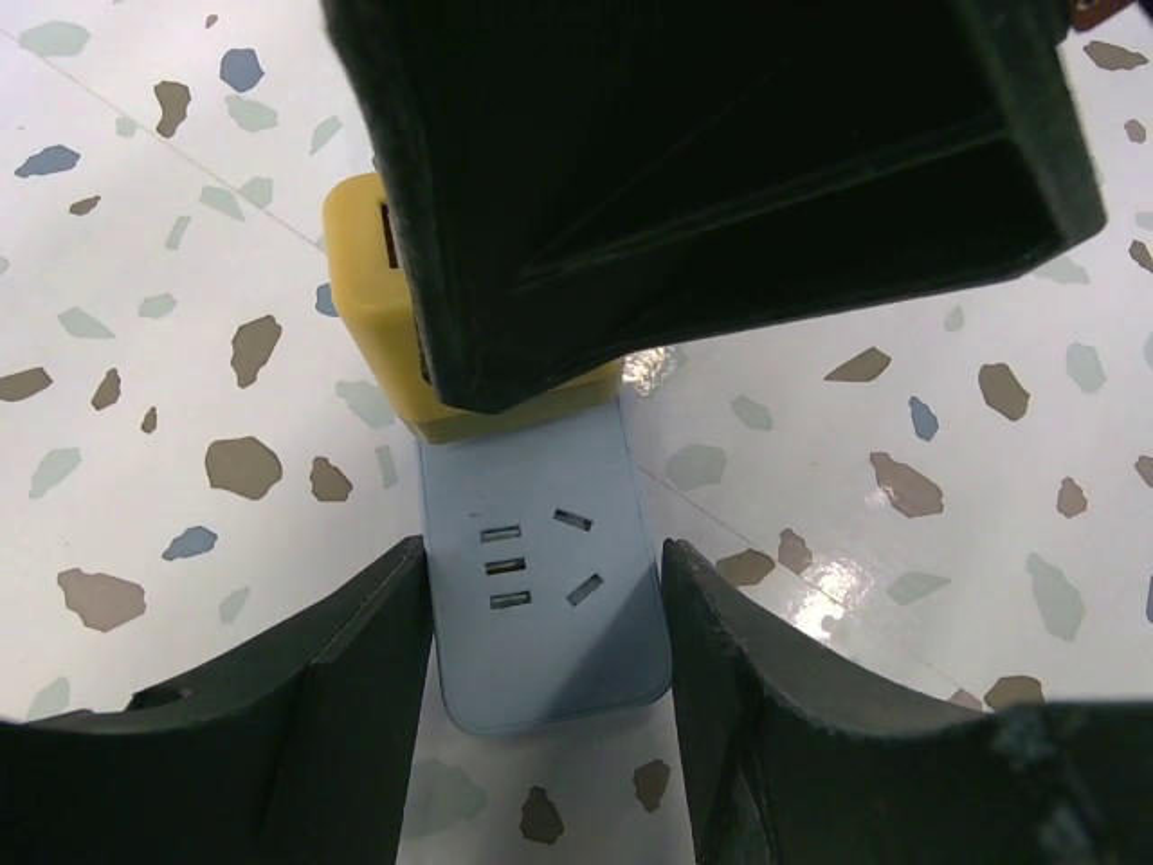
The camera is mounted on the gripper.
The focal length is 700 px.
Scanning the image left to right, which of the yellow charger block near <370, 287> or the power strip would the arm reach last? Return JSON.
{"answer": "the power strip"}

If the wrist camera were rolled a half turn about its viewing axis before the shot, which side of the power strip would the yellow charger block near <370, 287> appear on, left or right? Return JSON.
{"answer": "right"}

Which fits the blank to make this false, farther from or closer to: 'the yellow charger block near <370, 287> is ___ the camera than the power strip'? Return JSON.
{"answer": "farther from"}

